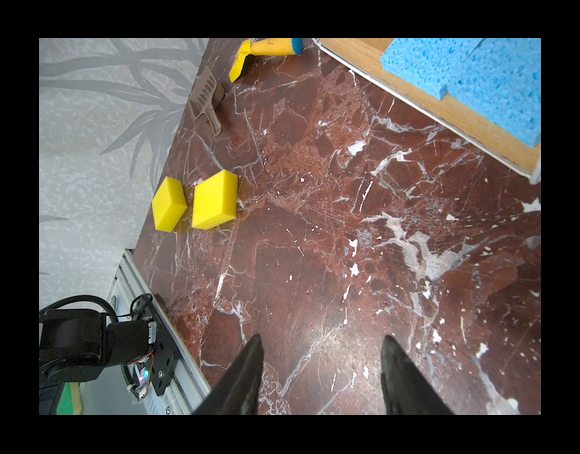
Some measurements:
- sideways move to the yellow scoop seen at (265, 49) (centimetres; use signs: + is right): -8.1
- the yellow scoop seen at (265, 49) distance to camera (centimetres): 36.3
